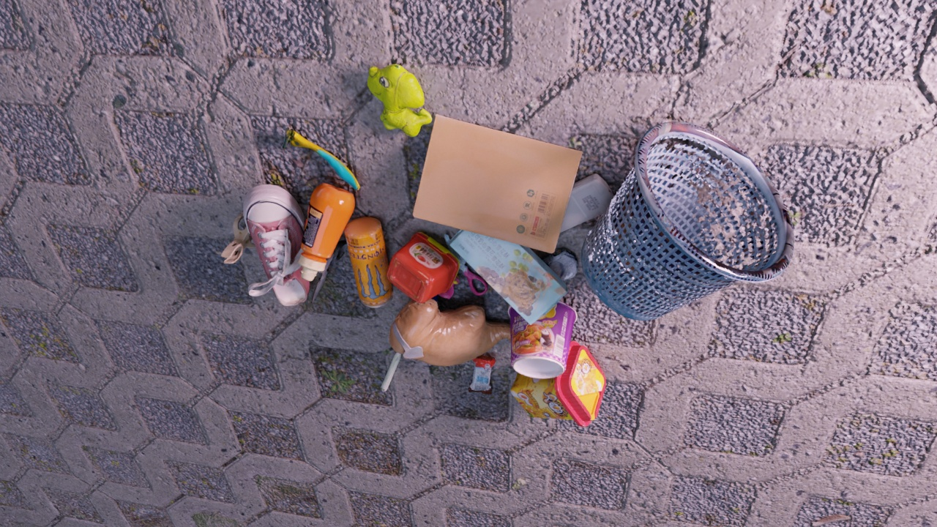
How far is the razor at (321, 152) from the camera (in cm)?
99.0
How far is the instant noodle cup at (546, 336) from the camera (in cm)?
105.4
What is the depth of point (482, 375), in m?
1.193
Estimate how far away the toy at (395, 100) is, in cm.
90.2
